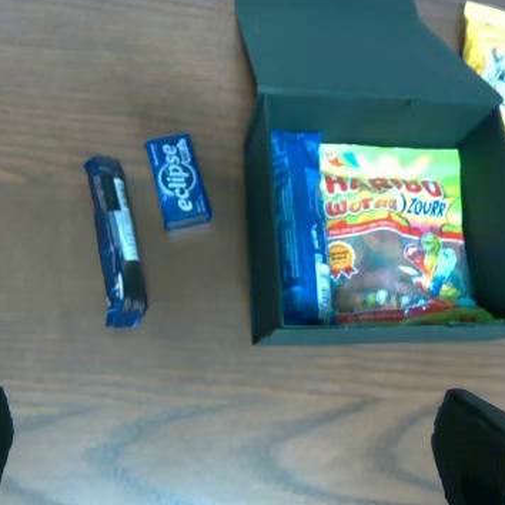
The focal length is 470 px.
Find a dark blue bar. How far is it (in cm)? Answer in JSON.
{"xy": [117, 241], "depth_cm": 35.1}
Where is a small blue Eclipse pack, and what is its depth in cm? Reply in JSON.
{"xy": [179, 181], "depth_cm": 38.0}
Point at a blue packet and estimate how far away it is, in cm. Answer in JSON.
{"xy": [297, 227], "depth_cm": 35.5}
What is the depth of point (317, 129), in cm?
39.4
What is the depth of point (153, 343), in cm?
35.9
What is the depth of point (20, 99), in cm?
41.4
